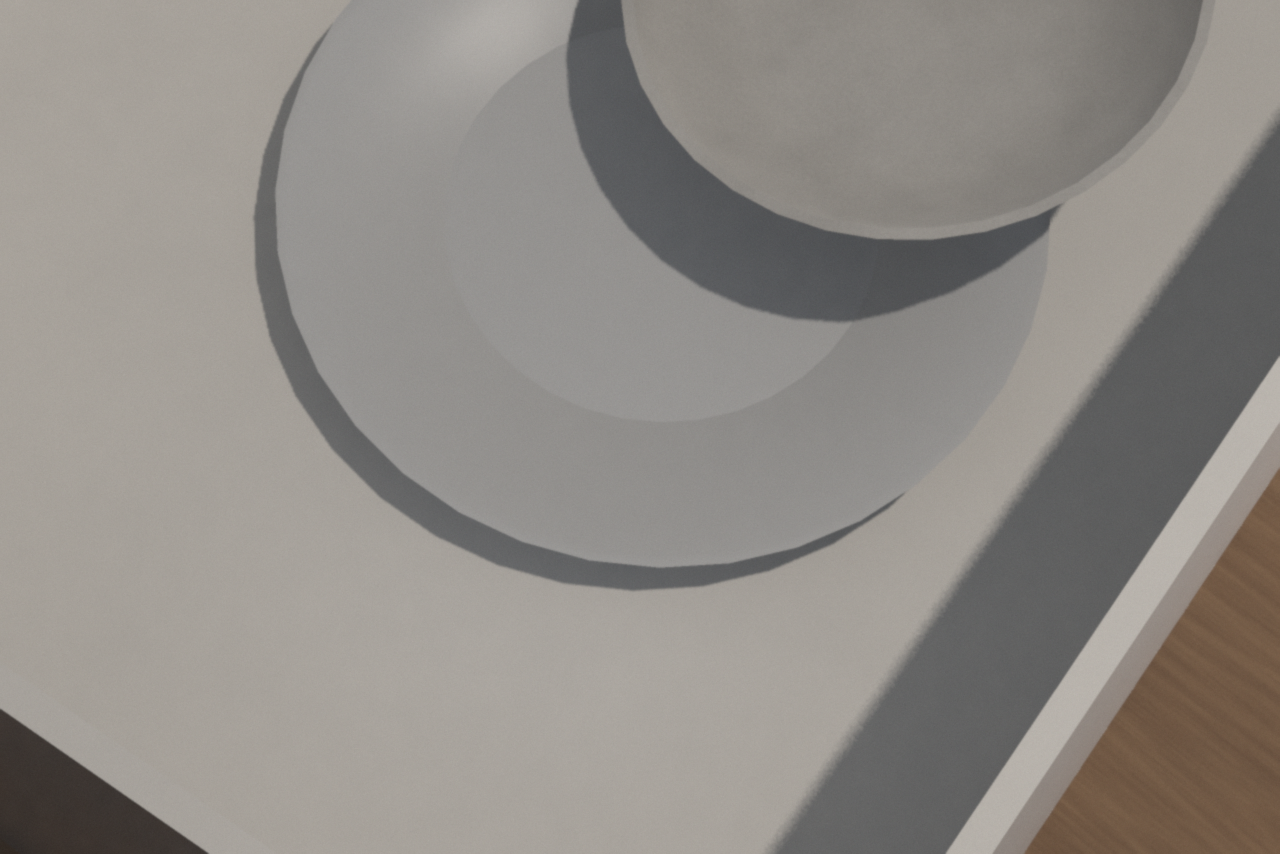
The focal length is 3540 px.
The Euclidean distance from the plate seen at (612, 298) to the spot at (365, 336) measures 6.3 centimeters.
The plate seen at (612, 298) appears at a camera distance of 88.5 centimeters.
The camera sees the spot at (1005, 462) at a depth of 87.6 centimeters.
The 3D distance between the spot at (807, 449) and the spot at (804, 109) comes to 8.8 centimeters.
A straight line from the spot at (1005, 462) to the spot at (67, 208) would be 24.4 centimeters long.
